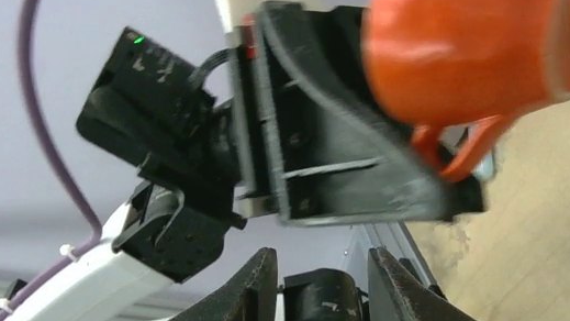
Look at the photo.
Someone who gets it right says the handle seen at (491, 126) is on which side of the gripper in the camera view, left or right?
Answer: right
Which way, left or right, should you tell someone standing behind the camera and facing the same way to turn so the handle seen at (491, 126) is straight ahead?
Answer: right
